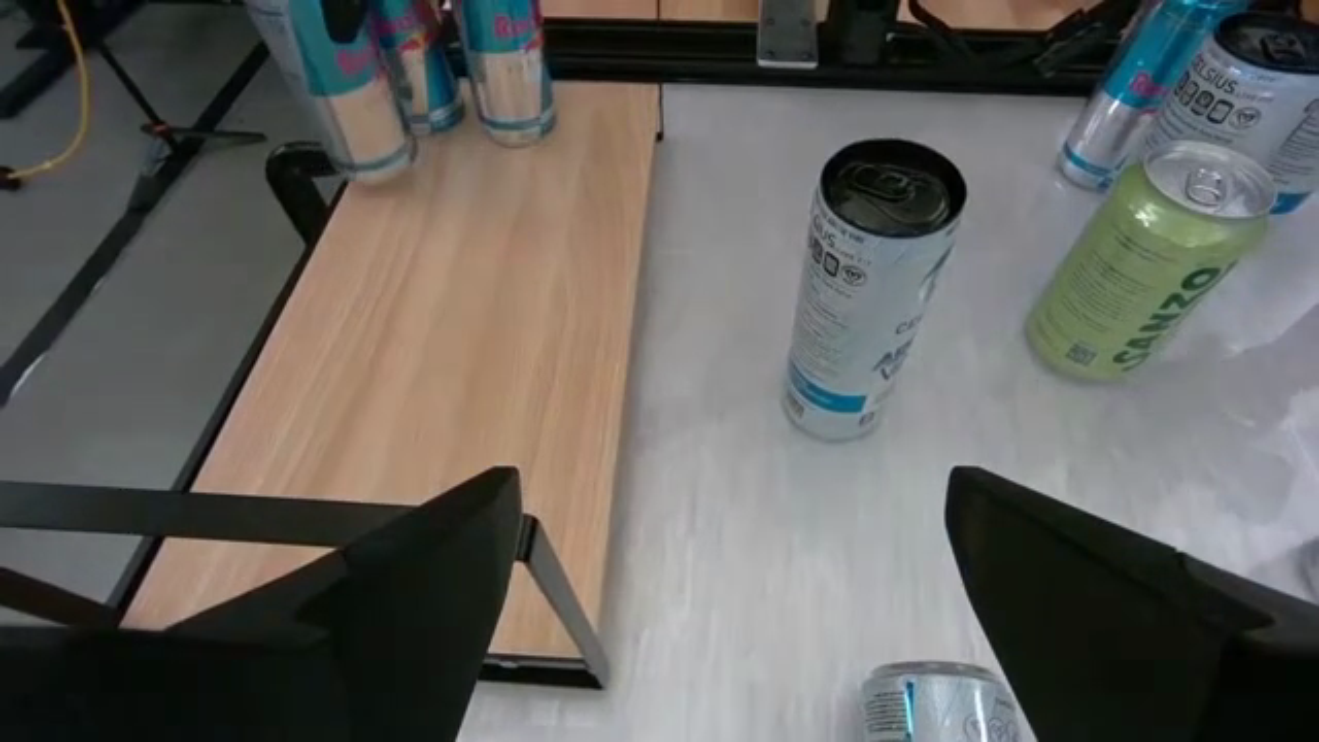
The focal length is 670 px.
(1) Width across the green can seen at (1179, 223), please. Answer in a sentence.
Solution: The width of the green can seen at (1179, 223) is 0.063 m.
